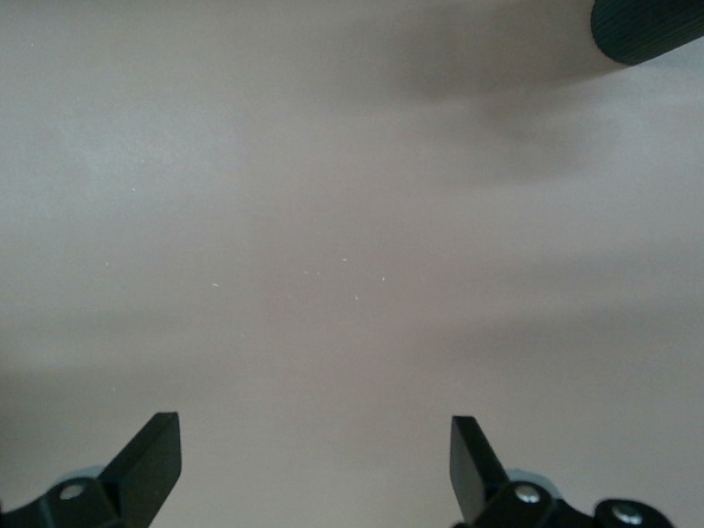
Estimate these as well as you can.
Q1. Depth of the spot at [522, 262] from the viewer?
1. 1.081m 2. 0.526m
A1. 2

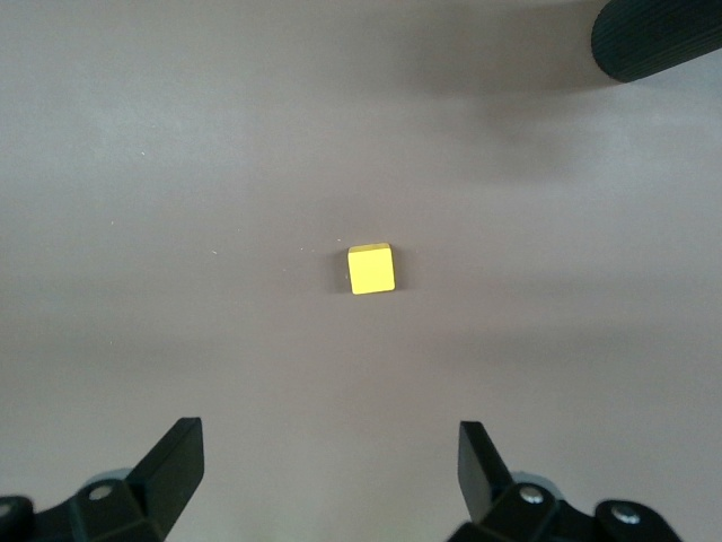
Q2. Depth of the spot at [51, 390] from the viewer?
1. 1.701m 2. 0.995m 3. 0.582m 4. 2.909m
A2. 3

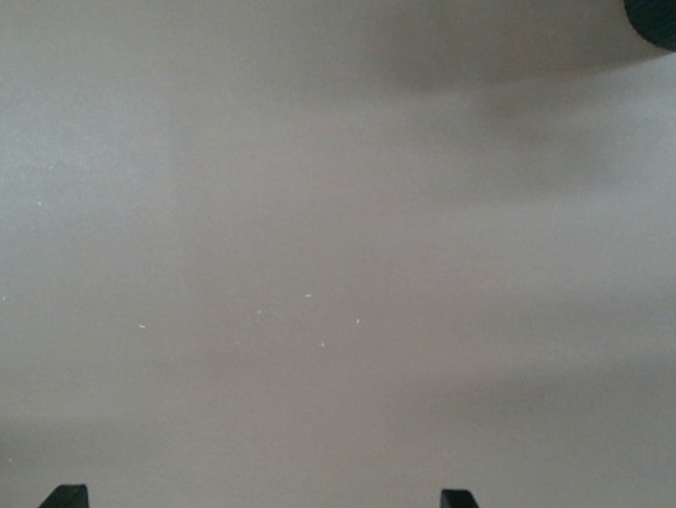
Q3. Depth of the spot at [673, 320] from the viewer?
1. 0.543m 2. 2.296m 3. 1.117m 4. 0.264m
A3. 1

